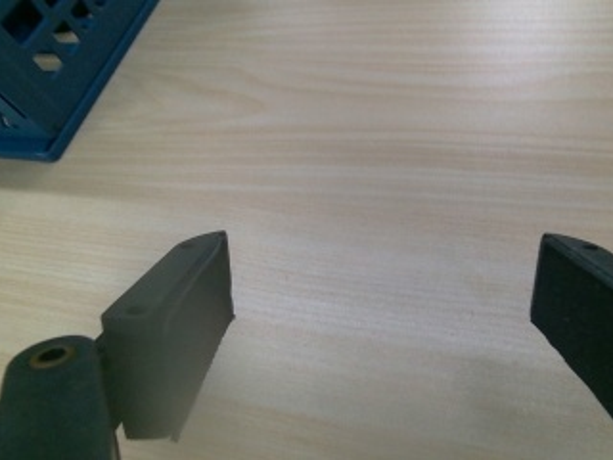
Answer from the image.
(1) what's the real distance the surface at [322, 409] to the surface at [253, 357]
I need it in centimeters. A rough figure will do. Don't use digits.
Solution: Three centimetres
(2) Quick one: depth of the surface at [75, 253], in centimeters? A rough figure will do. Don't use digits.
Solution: Nineteen centimetres
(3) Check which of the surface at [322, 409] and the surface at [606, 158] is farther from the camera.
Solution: The surface at [606, 158]
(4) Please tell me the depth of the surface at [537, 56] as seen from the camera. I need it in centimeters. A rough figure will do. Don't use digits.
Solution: Nineteen centimetres
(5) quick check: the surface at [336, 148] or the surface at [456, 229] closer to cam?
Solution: The surface at [456, 229]
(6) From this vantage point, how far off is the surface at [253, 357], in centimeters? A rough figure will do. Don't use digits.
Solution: Fifteen centimetres
